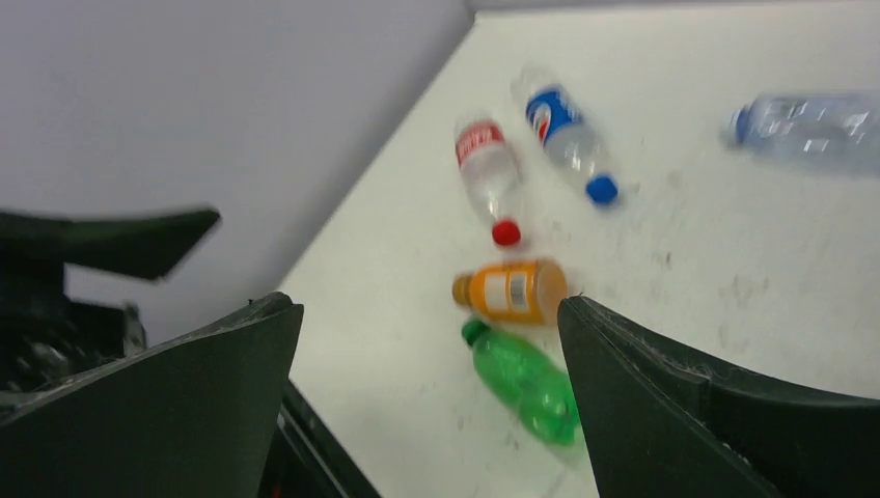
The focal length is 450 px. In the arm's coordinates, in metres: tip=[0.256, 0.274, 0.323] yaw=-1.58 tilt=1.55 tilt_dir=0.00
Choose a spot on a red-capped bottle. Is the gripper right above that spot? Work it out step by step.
Red-capped bottle: pixel (487, 161)
Where the gripper would land: (640, 476)
Gap right in the picture ≈ -0.073 m
Gap up in the picture ≈ 0.359 m
Picture right, in the arm's axes = (cos(yaw), sin(yaw)) = (cos(-1.58), sin(-1.58)) = (-0.009, -1.000)
Picture up, in the arm's axes = (-sin(yaw), cos(yaw)) = (1.000, -0.009)
Move = gap right * picture right + gap up * picture up = -0.073 * (-0.009, -1.000) + 0.359 * (1.000, -0.009) = (0.360, 0.070) m
Target = tip + move = (0.256, 0.274) + (0.360, 0.070) = (0.616, 0.344) m
Distance to move = sqrt(0.360^2 + 0.070^2) = 0.367 m
Lined up (within 0.02 m)? 0.367 >= 0.02, so no
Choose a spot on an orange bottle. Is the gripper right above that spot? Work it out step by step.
Orange bottle: pixel (515, 291)
Where the gripper would land: (640, 476)
Gap right in the picture ≈ -0.056 m
Gap up in the picture ≈ 0.155 m
Picture right, in the arm's axes = (cos(yaw), sin(yaw)) = (cos(-1.58), sin(-1.58)) = (-0.009, -1.000)
Picture up, in the arm's axes = (-sin(yaw), cos(yaw)) = (1.000, -0.009)
Move = gap right * picture right + gap up * picture up = -0.056 * (-0.009, -1.000) + 0.155 * (1.000, -0.009) = (0.156, 0.055) m
Target = tip + move = (0.256, 0.274) + (0.156, 0.055) = (0.412, 0.329) m
Distance to move = sqrt(0.156^2 + 0.055^2) = 0.165 m
Lined up (within 0.02 m)? 0.165 >= 0.02, so no
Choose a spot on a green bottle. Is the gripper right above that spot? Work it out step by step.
Green bottle: pixel (529, 384)
Where the gripper would land: (640, 476)
Gap right in the picture ≈ -0.060 m
Gap up in the picture ≈ 0.069 m
Picture right, in the arm's axes = (cos(yaw), sin(yaw)) = (cos(-1.58), sin(-1.58)) = (-0.009, -1.000)
Picture up, in the arm's axes = (-sin(yaw), cos(yaw)) = (1.000, -0.009)
Move = gap right * picture right + gap up * picture up = -0.060 * (-0.009, -1.000) + 0.069 * (1.000, -0.009) = (0.070, 0.059) m
Target = tip + move = (0.256, 0.274) + (0.070, 0.059) = (0.326, 0.333) m
Distance to move = sqrt(0.070^2 + 0.059^2) = 0.092 m
Lined up (within 0.02 m)? 0.092 >= 0.02, so no
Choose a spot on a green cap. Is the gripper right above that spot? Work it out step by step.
Green cap: pixel (474, 327)
Where the gripper would land: (640, 476)
Gap right in the picture ≈ -0.116 m
Gap up in the picture ≈ 0.149 m
Picture right, in the arm's axes = (cos(yaw), sin(yaw)) = (cos(-1.58), sin(-1.58)) = (-0.009, -1.000)
Picture up, in the arm's axes = (-sin(yaw), cos(yaw)) = (1.000, -0.009)
Move = gap right * picture right + gap up * picture up = -0.116 * (-0.009, -1.000) + 0.149 * (1.000, -0.009) = (0.150, 0.115) m
Target = tip + move = (0.256, 0.274) + (0.150, 0.115) = (0.406, 0.389) m
Distance to move = sqrt(0.150^2 + 0.115^2) = 0.189 m
Lined up (within 0.02 m)? 0.189 >= 0.02, so no
